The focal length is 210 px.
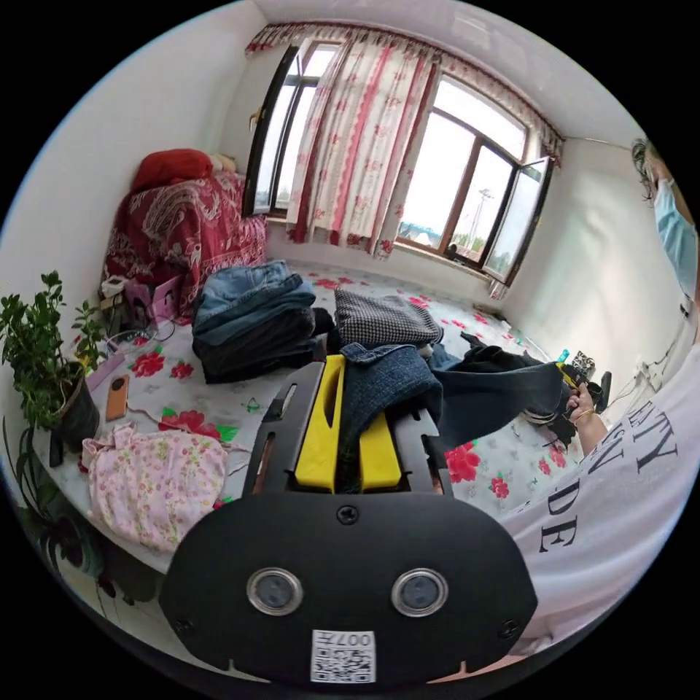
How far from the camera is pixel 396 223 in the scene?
4.953 ft

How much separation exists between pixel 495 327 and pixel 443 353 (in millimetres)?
1454

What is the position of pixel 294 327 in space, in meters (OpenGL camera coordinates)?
(-0.174, 0.086, -0.604)

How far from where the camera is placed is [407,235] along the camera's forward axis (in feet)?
5.879

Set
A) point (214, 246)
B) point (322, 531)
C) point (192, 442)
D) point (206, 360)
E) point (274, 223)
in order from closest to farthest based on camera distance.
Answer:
point (322, 531) < point (192, 442) < point (206, 360) < point (214, 246) < point (274, 223)

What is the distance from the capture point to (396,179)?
1.286 meters

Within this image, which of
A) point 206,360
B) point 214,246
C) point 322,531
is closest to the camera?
point 322,531

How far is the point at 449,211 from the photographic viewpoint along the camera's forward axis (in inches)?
64.56

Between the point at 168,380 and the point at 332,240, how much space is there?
154.9cm

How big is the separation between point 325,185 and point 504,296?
2366 mm

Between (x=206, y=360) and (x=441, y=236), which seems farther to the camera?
(x=441, y=236)

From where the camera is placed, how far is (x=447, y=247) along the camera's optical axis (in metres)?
1.872

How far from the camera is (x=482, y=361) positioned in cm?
97.4

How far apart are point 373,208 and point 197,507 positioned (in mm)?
1980

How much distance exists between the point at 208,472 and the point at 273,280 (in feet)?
1.873

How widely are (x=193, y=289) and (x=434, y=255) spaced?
6.663ft

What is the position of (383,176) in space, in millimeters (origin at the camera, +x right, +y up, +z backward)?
(252, 1451, -1279)

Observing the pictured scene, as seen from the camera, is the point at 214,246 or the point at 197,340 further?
the point at 214,246

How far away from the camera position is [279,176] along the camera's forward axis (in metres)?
1.313

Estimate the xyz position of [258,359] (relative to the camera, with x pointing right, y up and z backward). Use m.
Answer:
(-0.310, -0.014, -0.636)

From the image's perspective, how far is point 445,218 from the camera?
1.685 metres

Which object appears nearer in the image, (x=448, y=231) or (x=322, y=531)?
(x=322, y=531)

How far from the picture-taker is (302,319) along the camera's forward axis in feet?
1.965
